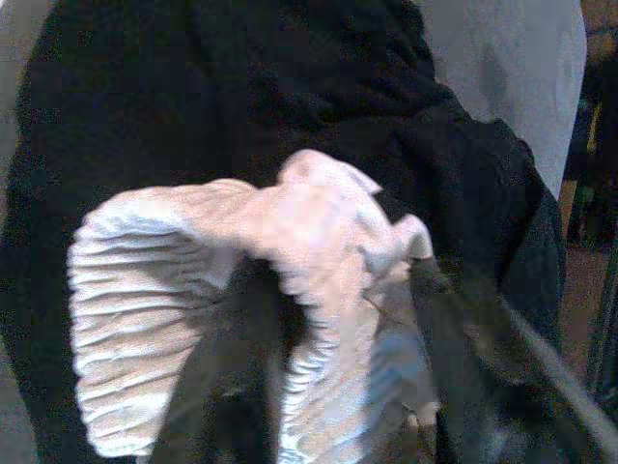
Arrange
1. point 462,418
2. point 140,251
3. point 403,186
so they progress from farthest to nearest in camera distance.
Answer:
1. point 403,186
2. point 140,251
3. point 462,418

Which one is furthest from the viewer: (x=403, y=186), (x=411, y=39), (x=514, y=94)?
(x=514, y=94)

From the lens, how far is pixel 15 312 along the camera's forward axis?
112 millimetres

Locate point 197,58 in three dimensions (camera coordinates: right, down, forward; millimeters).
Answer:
(-41, -62, 138)

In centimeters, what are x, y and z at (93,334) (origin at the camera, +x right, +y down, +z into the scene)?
(-5.4, 2.5, 9.5)

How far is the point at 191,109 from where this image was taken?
0.138 meters

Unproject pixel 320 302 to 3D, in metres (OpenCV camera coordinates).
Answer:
(0.001, 0.014, 0.078)

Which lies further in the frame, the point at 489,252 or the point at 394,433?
the point at 489,252

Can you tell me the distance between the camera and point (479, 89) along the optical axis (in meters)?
0.290

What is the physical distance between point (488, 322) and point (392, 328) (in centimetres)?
3.8

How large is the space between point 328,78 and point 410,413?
138 mm

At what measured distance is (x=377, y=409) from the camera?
0.103 meters

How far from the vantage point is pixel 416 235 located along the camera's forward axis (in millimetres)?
107

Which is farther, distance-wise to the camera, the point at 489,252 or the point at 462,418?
the point at 489,252

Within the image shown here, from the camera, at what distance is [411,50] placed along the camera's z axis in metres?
0.205

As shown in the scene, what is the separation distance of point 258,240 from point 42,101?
0.093 metres

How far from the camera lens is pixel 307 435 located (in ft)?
0.312

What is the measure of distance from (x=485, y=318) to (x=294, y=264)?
0.035 meters

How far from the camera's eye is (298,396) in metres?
0.089

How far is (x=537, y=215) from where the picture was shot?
18.3 cm

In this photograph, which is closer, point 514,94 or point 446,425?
point 446,425
